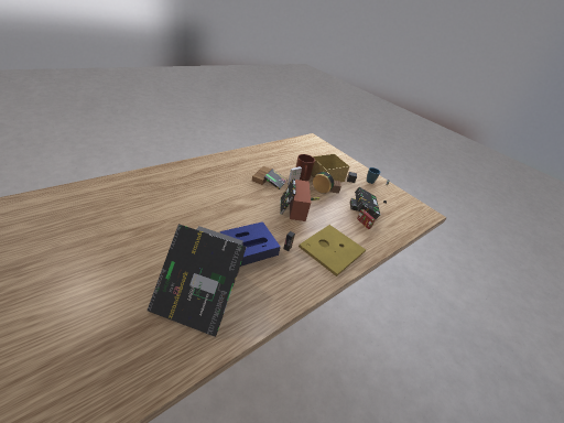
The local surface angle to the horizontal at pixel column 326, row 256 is 1 deg.
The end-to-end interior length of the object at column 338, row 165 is 126 mm.
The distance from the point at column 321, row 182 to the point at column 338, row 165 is 198 mm.
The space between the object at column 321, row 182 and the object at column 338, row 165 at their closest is 20 mm.
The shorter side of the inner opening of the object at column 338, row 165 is 108 mm.
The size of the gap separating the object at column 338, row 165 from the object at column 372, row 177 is 106 mm.
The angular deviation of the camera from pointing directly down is 52 deg.
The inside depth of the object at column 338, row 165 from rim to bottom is 77 mm.
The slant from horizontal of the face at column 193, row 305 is 47 deg.
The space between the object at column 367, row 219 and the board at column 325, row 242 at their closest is 115 mm.
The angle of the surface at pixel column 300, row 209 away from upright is 0 deg.
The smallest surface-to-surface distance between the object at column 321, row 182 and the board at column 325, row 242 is 192 mm.
